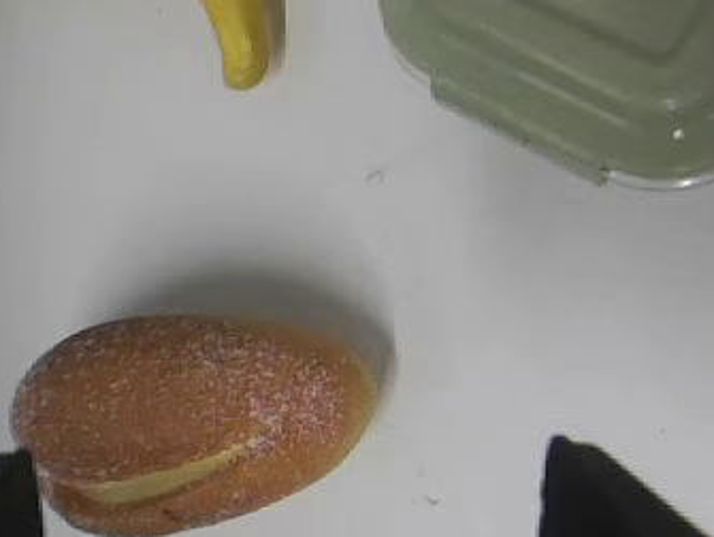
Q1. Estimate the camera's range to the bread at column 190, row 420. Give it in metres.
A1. 0.272 metres

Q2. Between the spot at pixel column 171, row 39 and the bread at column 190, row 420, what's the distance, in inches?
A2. 5.6 inches

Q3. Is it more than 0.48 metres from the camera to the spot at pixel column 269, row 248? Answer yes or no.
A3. No

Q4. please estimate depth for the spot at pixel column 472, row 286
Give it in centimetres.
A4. 30.5 centimetres

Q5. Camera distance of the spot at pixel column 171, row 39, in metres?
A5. 0.349 metres

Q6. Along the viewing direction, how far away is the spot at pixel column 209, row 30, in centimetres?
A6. 34.4 centimetres

